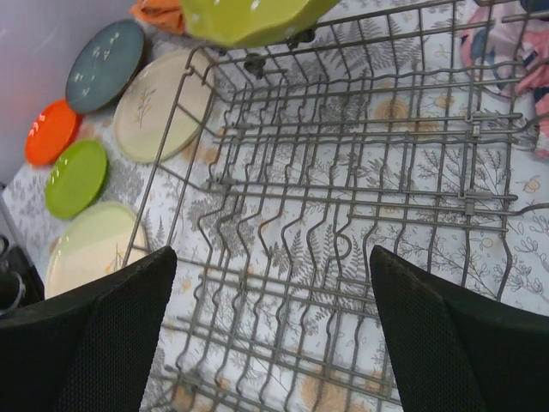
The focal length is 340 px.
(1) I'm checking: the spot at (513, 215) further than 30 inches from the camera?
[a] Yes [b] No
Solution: b
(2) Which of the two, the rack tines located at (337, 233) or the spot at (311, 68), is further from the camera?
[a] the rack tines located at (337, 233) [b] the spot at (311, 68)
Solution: b
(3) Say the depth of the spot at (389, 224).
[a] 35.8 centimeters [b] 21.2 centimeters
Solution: a
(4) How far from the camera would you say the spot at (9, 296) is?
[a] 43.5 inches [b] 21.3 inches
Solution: b
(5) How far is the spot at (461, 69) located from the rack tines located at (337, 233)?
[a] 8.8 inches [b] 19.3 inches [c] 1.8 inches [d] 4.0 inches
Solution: a
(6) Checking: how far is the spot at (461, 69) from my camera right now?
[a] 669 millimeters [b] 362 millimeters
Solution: b
